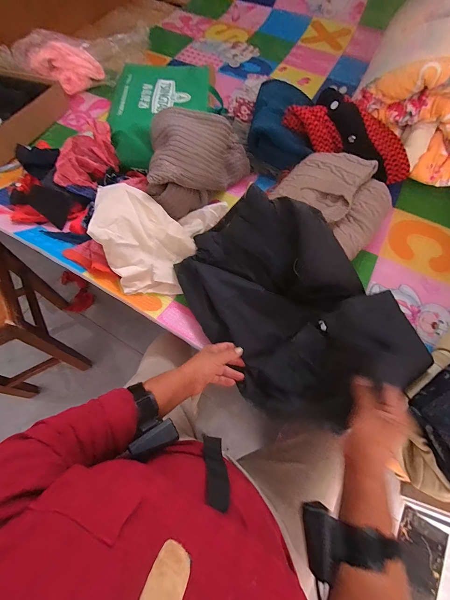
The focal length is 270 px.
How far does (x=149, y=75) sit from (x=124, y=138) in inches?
10.88

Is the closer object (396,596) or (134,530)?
(134,530)

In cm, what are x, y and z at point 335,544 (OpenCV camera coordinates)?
(12.7, 27.9, 31.2)

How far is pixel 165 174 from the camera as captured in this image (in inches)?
24.91

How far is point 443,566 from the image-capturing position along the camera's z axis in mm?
856

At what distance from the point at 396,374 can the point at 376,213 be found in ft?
1.281

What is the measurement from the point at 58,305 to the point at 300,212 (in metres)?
1.075

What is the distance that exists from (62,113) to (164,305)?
85.2cm

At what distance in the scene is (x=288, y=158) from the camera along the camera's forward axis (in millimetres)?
798

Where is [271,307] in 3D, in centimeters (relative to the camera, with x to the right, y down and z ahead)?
(9.7, 1.5, 56.7)

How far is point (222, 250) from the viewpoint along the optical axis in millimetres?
643

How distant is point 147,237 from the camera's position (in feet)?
2.040

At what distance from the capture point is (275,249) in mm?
599

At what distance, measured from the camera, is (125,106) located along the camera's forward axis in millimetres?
805

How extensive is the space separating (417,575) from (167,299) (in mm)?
1161

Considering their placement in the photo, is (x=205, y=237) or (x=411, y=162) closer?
(x=205, y=237)

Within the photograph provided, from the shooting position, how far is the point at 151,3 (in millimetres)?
1476

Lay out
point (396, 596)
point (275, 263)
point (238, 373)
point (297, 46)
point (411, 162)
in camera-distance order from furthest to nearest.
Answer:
point (297, 46) > point (411, 162) > point (275, 263) > point (238, 373) > point (396, 596)

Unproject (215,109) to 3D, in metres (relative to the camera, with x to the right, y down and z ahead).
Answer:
(-0.032, -0.639, 0.915)

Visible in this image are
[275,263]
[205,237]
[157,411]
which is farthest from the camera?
[205,237]

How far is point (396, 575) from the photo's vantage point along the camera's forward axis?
282mm

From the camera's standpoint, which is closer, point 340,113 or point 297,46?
point 340,113

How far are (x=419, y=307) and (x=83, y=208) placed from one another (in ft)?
2.937
